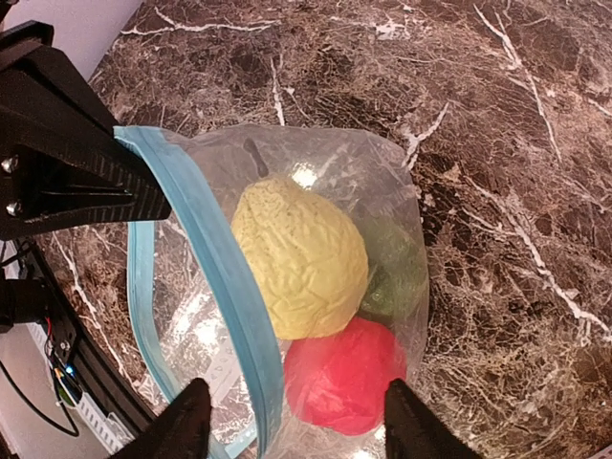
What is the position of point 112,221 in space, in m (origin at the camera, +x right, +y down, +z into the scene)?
(-0.070, -0.003, 0.111)

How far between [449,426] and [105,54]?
63.5cm

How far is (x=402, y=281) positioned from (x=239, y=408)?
0.182 metres

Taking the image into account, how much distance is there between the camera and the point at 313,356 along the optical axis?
0.165 m

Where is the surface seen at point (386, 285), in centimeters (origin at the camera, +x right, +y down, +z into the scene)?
(6.4, 3.9, 22.7)

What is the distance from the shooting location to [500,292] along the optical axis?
0.210m

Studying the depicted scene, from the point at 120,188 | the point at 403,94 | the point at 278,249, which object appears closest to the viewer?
the point at 120,188

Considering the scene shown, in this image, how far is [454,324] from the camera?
0.219 metres

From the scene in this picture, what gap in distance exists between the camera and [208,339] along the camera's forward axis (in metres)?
0.280

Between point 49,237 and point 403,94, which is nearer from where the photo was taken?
point 403,94

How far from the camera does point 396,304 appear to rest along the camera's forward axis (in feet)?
0.739

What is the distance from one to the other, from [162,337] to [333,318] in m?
0.222

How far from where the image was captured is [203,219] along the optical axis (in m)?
0.087

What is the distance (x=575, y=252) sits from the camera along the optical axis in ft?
0.628

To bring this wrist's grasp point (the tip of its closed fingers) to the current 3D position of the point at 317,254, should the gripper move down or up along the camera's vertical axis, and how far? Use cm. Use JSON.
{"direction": "up", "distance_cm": 4.2}

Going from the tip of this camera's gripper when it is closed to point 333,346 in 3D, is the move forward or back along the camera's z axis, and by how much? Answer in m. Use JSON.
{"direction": "forward", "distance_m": 0.072}

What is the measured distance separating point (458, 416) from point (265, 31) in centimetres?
40.3

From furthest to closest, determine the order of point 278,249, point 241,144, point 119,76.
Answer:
point 119,76, point 241,144, point 278,249

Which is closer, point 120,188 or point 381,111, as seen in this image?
point 120,188

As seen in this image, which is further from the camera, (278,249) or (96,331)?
(96,331)

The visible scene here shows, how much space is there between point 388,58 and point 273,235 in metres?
0.216

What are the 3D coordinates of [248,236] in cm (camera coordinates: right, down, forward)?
(-2.1, 0.3, 13.9)

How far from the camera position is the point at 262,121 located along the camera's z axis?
0.290m

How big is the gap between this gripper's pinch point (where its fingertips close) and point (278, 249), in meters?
0.061

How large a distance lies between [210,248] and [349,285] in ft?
0.252

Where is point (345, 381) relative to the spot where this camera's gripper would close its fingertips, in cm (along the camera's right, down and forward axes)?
(2.5, 2.8, 6.6)

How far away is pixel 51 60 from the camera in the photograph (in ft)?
0.274
